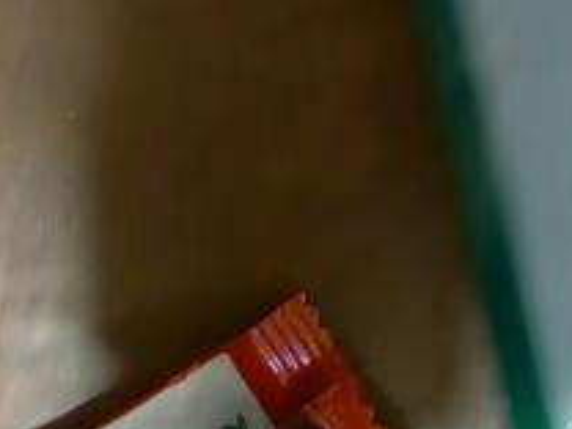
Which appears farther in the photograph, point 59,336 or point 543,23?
point 59,336

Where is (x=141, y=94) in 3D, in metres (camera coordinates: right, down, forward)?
(-0.015, -0.012, 0.090)

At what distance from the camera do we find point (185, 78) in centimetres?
8.9

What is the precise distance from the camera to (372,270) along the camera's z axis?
94mm

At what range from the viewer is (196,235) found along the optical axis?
0.308ft

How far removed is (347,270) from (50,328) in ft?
0.109

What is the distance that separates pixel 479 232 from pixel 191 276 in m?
0.030

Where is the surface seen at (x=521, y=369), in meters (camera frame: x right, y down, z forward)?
(0.024, 0.016, 0.092)

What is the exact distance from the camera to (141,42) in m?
0.089

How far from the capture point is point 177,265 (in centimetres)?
9.5

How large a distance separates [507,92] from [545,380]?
1.13 inches

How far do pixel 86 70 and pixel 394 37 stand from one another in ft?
0.102

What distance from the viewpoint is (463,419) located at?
9.8cm

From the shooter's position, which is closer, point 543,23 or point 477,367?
point 543,23

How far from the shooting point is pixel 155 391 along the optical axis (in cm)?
9.8

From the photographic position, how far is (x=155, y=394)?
9.8cm

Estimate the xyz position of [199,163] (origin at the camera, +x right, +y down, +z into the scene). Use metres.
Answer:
(-0.009, -0.005, 0.092)

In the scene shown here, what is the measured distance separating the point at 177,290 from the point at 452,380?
3.1cm

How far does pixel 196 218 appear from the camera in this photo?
93mm

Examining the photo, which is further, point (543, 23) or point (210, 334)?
point (210, 334)

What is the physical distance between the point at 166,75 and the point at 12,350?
36 mm
